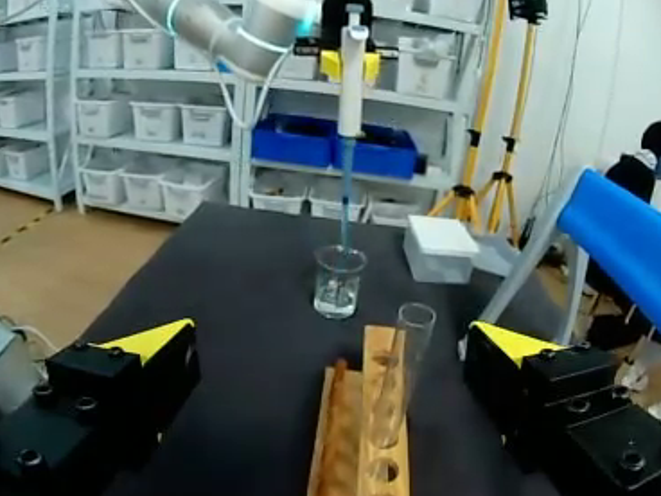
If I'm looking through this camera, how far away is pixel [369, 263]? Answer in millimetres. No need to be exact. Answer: 660
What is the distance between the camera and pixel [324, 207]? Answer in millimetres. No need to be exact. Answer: 2069
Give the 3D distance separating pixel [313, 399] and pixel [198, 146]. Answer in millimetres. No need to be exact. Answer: 1902
